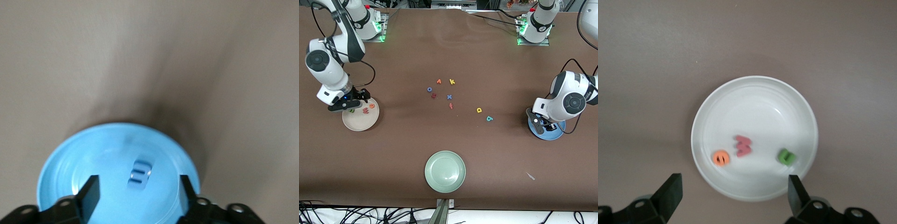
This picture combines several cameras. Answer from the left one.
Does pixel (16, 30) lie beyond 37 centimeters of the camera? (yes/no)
No
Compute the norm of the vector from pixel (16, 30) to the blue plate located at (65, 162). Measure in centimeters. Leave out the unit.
15.8
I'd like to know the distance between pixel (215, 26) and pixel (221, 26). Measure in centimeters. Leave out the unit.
0.7
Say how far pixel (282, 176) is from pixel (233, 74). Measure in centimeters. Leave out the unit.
17.1
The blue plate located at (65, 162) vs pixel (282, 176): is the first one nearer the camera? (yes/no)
Yes
